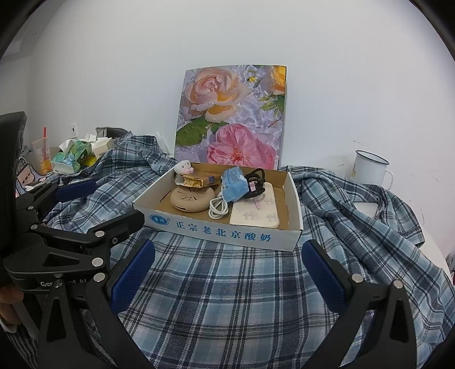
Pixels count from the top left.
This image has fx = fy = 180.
Prompt: Turn the picture upside down. Is the white enamel mug seen at column 368, row 171 now to the right or left of the blue packet seen at column 234, row 186?
(a) right
(b) left
Response: (b)

Prompt: If the image is turned a quarter turn counterclockwise, does the blue packet seen at column 234, row 186 end up lower or higher than the white enamel mug seen at column 368, row 171?
(a) higher
(b) lower
Response: (b)

